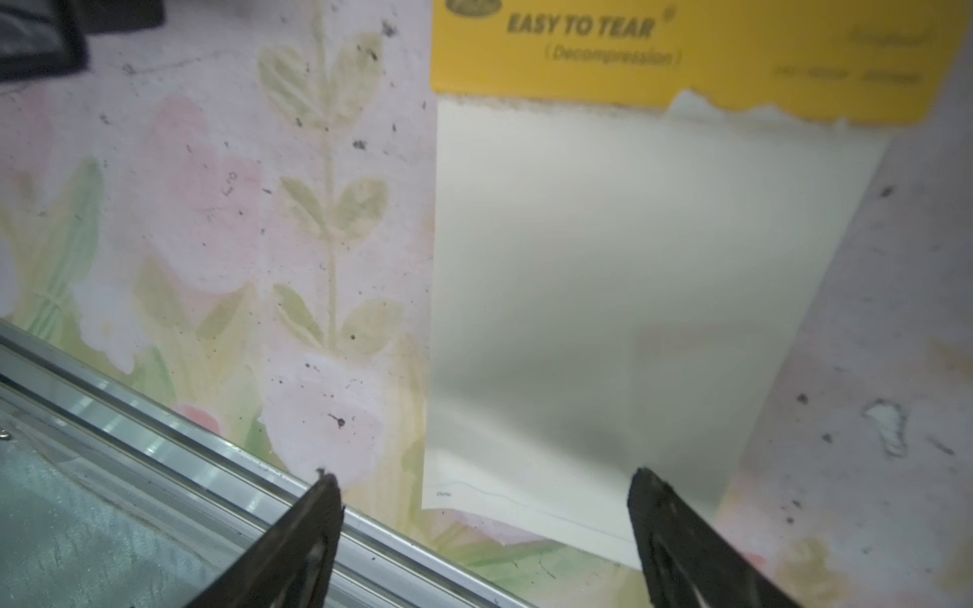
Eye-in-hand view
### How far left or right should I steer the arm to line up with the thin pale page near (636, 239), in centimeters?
3.9 right

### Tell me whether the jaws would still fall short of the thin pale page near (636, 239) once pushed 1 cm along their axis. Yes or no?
Yes.

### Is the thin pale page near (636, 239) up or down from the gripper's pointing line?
up

